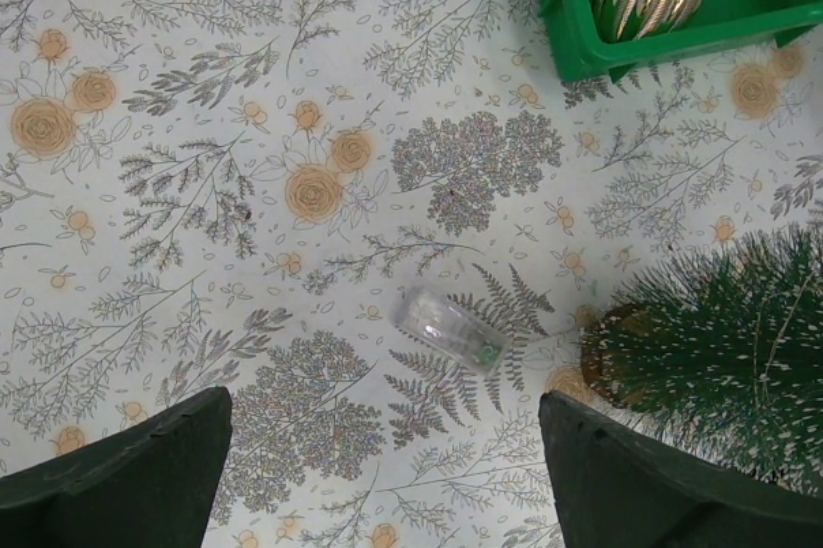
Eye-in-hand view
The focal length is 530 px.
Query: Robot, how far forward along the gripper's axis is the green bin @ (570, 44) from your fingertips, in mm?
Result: 318 mm
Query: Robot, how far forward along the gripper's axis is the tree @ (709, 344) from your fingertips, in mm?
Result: 61 mm
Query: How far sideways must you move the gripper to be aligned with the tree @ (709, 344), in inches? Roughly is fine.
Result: 5 in to the right
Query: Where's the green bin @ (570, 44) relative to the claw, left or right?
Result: right
